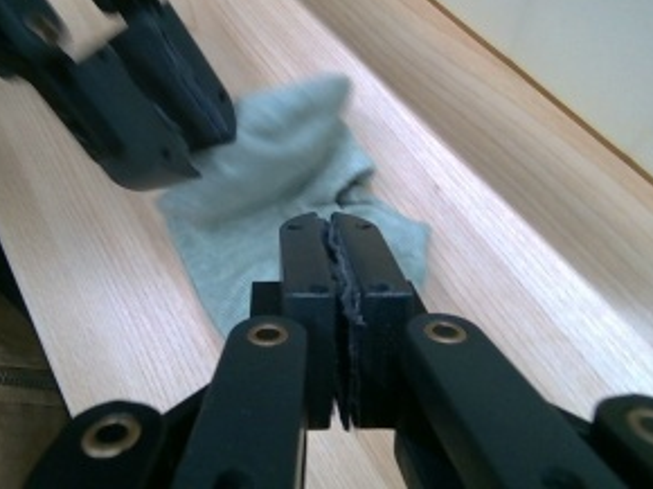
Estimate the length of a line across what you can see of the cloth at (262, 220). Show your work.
Physical size ≈ 8.0 cm
Edges: (183, 257), (372, 171)
Size in pixels = √((372 − 183)² + (257 − 171)²) = 208 px
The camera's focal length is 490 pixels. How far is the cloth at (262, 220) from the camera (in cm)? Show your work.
Depth = focal length × physical size ÷ size in pixels = 490 × 8.0 ÷ 208 = 18.8 cm
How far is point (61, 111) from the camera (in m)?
0.109
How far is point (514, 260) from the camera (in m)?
0.172
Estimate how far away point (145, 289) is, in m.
0.191
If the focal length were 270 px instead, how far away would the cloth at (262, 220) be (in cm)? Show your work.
Depth = focal length × physical size ÷ size in pixels = 270 × 8.0 ÷ 208 = 10.4 cm
